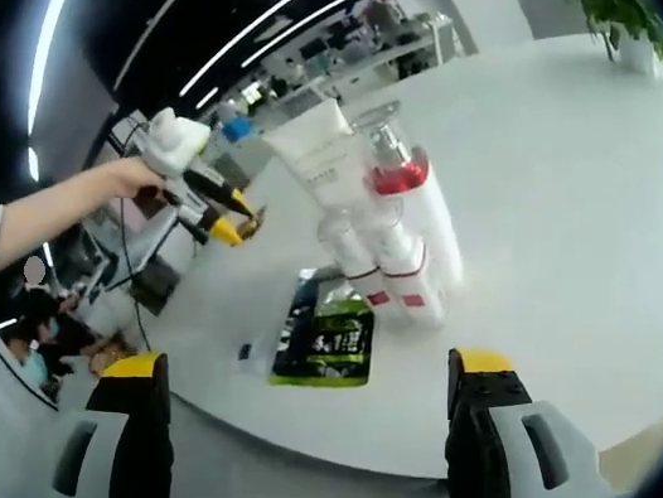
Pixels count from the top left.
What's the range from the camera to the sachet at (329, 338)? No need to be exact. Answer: Close to 0.26 meters.
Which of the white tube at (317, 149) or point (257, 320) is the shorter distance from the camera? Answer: The white tube at (317, 149), I think.
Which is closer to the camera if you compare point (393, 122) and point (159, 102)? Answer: Closer: point (393, 122)
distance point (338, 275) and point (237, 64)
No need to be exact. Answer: About 4.81 meters apart.
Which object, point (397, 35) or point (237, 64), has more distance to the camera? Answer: I think point (237, 64).
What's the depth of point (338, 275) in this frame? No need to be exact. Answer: It's about 0.32 meters away.
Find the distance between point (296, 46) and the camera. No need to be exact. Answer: It's 3.54 meters away.
